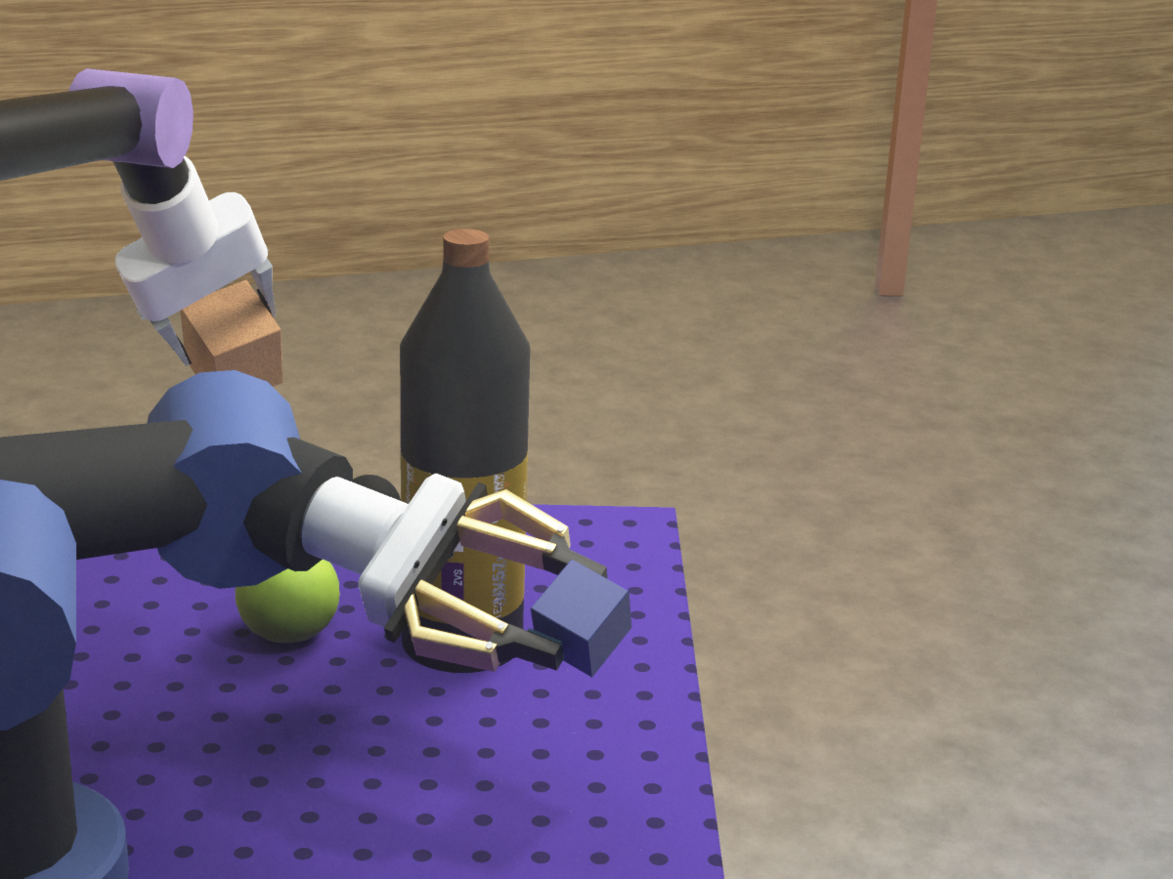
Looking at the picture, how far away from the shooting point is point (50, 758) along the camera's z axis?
1077mm

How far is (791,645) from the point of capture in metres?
2.84

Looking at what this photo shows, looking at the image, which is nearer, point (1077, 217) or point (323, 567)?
point (323, 567)

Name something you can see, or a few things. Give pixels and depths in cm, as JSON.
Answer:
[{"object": "box", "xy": [233, 334], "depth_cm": 163.0}]

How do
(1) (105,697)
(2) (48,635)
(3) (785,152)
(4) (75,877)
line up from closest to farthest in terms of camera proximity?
(2) (48,635) → (4) (75,877) → (1) (105,697) → (3) (785,152)

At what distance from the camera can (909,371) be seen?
377.0cm

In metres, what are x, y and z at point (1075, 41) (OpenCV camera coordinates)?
(1.138, -0.927, 4.482)

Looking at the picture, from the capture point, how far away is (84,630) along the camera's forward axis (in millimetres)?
1396

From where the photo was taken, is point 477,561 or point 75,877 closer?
point 75,877

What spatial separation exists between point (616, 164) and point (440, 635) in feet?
10.44

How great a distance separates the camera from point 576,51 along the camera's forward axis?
408.5 cm

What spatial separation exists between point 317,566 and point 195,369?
38.3cm

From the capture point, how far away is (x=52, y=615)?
1005 mm

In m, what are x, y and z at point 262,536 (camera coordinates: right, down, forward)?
(-0.199, 0.060, 1.182)

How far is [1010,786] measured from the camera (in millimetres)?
2541

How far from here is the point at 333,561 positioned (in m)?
1.19

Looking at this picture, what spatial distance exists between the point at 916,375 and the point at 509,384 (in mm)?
2571

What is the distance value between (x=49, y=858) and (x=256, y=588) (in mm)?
299
